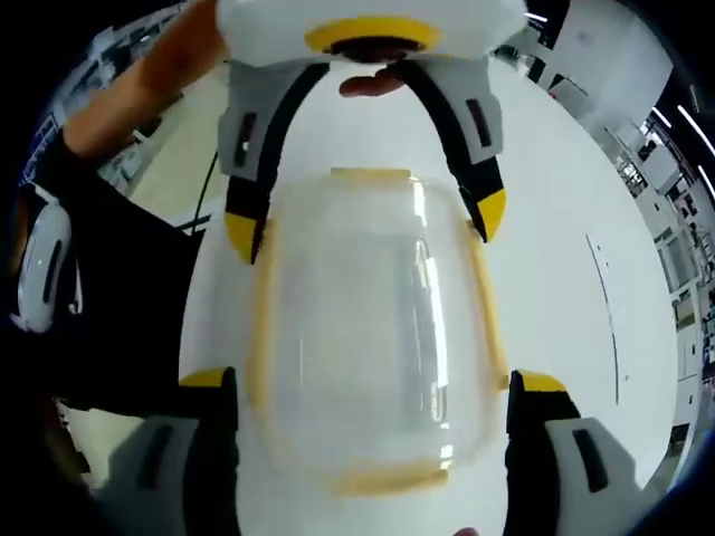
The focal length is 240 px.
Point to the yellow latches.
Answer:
(489, 318)

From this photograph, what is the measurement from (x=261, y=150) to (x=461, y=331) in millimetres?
210

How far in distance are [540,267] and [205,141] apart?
250.9 cm

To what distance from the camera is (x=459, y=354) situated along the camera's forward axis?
194mm

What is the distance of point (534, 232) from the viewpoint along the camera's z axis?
0.853ft

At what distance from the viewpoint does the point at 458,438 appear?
6.34 inches

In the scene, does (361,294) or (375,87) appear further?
(361,294)

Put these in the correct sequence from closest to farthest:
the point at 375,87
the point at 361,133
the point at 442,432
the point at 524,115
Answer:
the point at 375,87 < the point at 442,432 < the point at 361,133 < the point at 524,115

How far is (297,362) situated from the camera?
185mm

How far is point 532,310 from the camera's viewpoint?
214 mm

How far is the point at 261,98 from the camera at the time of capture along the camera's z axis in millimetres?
75

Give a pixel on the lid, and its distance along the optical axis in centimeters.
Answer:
(369, 302), 21.1 centimeters

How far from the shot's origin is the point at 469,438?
16.1 centimetres

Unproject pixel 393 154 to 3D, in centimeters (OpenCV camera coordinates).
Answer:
(3.5, -16.0, 29.7)

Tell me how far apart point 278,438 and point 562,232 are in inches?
17.30

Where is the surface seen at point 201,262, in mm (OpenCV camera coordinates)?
(-186, -9, 216)

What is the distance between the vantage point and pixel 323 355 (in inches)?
7.44

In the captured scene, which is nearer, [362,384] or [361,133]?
[362,384]

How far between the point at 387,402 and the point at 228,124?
0.715ft
